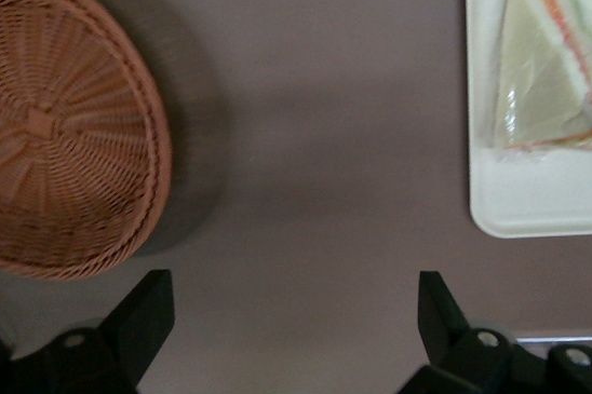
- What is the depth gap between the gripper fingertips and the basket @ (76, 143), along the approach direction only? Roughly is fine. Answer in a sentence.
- Ignoring sideways offset, the basket @ (76, 143) is ahead of the fingertips along the gripper's pointing direction by 0.24 m.
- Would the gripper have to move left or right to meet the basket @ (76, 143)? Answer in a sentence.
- The lateral correction needed for the basket @ (76, 143) is to the left.
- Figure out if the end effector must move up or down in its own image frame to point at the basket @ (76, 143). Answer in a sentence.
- From the wrist cam's viewpoint, getting the tool on the basket @ (76, 143) means going up.
